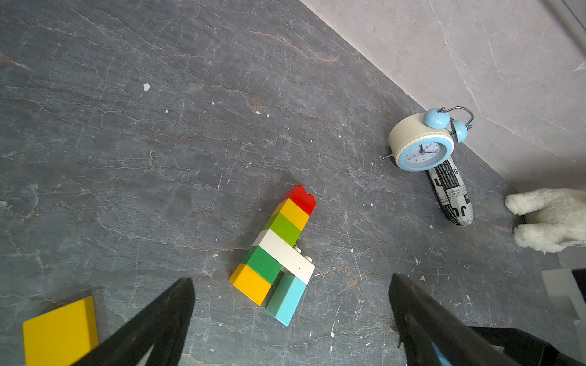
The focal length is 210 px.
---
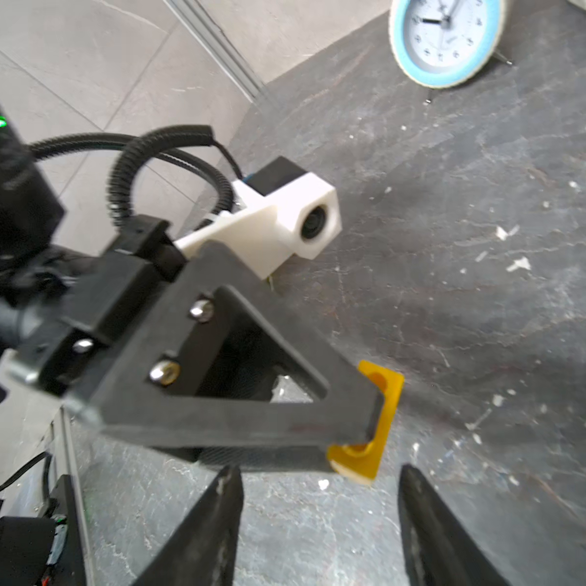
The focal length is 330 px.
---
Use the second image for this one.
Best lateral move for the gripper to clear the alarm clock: left.
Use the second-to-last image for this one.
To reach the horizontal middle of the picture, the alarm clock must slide left.
